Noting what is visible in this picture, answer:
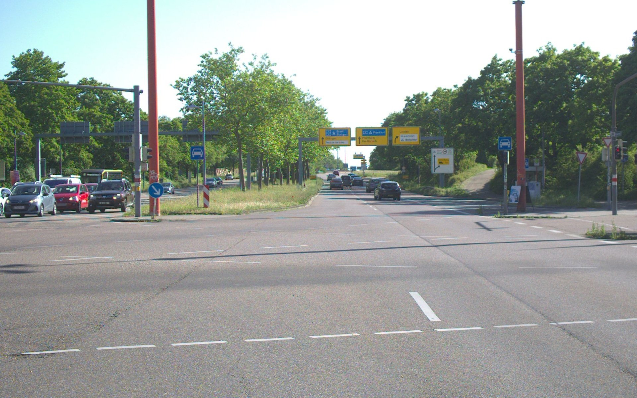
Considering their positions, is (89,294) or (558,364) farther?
(89,294)

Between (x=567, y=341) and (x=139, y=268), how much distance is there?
1014 cm

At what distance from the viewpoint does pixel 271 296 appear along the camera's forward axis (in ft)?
49.6

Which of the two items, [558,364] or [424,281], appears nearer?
[558,364]

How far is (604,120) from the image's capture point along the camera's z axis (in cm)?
7394

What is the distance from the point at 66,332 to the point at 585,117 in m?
66.7

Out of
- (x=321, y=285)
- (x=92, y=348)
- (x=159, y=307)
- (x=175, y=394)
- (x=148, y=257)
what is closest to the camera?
(x=175, y=394)

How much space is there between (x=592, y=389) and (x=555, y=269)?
11.3 meters

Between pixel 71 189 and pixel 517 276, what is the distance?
4434 centimetres

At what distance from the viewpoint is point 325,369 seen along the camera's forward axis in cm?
950

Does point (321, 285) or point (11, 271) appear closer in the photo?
point (321, 285)

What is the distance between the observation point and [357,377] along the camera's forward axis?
9.08 metres

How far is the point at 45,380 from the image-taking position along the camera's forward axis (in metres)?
8.91

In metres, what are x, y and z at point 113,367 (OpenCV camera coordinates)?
(-1.72, 1.46, 9.67)

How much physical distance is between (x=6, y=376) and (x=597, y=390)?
4.65 metres

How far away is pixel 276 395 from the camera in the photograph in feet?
27.6

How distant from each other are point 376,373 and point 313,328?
8.79ft

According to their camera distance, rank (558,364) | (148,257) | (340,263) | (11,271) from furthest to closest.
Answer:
(148,257), (340,263), (11,271), (558,364)

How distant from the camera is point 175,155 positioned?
43.7 m

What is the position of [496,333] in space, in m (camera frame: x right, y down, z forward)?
(1.84, 1.41, 11.64)

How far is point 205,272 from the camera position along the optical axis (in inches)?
746

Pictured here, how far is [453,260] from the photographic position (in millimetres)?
21741

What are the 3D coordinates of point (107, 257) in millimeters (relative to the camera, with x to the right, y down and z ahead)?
(-4088, 1227, 22272)
